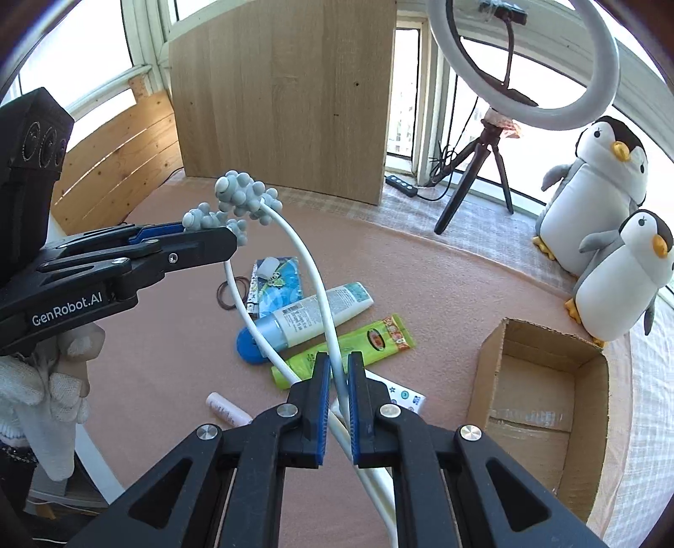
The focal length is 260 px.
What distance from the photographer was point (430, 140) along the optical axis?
380mm

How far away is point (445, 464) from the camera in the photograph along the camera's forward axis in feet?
0.204

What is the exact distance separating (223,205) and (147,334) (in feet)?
0.995

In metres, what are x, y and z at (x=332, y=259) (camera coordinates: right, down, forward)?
(-0.007, -0.046, 0.361)

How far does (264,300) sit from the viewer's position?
1.020 feet

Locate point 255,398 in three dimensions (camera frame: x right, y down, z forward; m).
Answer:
(-0.090, 0.115, 0.255)

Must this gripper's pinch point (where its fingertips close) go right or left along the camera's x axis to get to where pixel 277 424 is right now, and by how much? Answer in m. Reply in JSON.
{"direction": "left", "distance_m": 0.020}

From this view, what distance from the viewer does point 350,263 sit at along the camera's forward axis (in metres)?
0.356

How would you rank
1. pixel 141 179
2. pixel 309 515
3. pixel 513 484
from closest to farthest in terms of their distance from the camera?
pixel 513 484 < pixel 309 515 < pixel 141 179

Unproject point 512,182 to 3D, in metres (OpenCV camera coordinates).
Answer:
(0.359, -0.226, 0.412)

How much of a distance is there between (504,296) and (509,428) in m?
0.179

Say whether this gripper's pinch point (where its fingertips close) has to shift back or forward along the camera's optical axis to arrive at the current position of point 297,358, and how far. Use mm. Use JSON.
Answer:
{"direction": "forward", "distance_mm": 131}

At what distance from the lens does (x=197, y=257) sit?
0.104m

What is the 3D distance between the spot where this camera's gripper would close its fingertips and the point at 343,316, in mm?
157

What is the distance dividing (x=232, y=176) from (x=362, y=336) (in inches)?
8.22

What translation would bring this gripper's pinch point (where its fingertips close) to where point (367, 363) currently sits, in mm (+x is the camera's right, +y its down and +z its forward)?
(30, 38, 135)

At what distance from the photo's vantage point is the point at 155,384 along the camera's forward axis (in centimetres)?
26.3

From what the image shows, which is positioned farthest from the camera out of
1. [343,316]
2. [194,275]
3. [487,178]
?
[487,178]

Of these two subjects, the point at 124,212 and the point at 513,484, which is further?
the point at 124,212

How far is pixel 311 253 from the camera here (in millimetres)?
371

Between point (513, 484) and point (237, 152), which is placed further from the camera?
point (237, 152)

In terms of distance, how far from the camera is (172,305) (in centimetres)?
33.4

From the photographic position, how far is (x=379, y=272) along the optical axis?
343mm

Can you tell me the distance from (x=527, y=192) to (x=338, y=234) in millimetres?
408

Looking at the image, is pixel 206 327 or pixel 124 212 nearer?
pixel 206 327

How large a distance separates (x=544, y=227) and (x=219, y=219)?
1.564ft

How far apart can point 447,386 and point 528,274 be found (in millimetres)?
236
